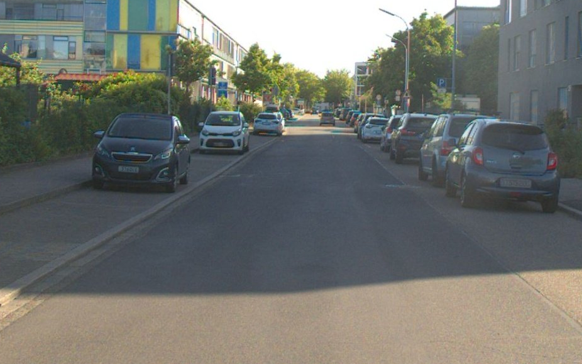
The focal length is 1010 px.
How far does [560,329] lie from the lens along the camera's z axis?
295 inches

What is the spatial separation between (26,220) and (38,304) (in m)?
6.11

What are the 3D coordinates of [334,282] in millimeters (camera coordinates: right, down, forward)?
(403, 877, 9381)

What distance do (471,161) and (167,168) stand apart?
5938 millimetres

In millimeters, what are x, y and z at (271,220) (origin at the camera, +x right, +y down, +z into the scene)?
(-279, 523, 14583)

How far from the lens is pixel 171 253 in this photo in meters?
11.3

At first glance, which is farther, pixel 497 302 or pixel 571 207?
pixel 571 207

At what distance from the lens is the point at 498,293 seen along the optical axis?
8903 mm

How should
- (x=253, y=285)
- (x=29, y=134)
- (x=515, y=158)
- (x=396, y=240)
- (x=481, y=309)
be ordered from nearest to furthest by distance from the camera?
(x=481, y=309)
(x=253, y=285)
(x=396, y=240)
(x=515, y=158)
(x=29, y=134)

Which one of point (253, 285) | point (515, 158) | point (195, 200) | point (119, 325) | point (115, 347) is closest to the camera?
point (115, 347)

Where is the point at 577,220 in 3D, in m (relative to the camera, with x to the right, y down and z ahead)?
(4.67, 0.60, 16.39)

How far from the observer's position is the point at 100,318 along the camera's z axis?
7.70 meters

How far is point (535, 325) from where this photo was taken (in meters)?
7.62

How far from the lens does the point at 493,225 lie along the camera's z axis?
48.6 feet

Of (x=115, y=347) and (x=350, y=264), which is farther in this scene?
(x=350, y=264)

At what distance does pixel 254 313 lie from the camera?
7819 millimetres

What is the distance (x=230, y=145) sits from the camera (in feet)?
120

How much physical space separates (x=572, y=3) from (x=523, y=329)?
5271cm

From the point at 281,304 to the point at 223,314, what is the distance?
65 cm

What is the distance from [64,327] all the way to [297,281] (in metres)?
2.51

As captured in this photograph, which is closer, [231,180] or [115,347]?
[115,347]

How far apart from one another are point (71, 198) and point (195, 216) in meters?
2.89

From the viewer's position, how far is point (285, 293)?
888cm
